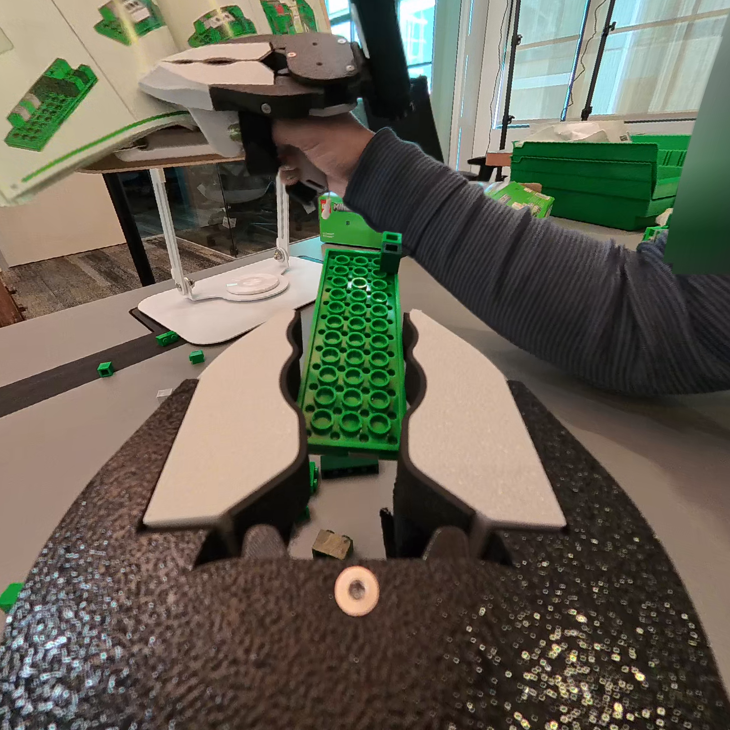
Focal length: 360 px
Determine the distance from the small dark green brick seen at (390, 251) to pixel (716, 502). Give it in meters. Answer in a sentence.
The Euclidean distance from the small dark green brick seen at (390, 251) to pixel (716, 502) measures 0.204 metres.
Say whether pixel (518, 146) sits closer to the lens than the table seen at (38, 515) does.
No
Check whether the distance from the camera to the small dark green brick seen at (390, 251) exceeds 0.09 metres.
Yes
